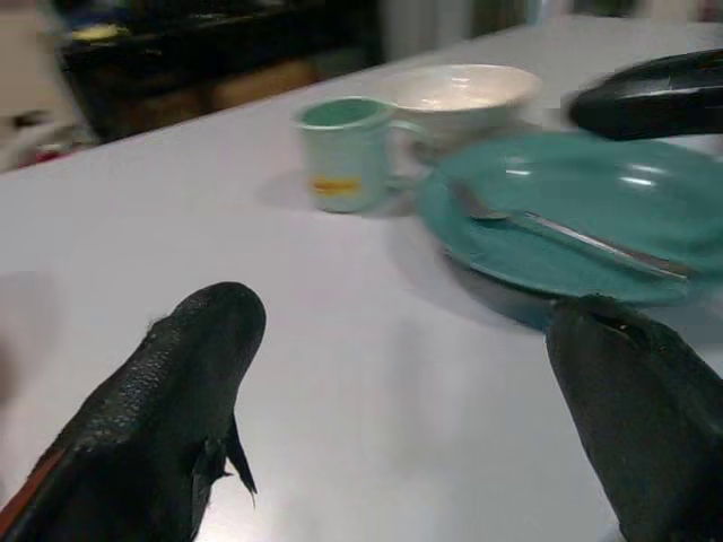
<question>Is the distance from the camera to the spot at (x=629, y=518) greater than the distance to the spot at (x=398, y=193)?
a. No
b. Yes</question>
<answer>a</answer>
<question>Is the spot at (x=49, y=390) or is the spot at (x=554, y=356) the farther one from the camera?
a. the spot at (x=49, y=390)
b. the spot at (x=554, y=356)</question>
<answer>a</answer>
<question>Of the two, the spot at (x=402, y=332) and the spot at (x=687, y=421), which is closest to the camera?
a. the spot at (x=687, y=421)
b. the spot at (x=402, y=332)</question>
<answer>a</answer>
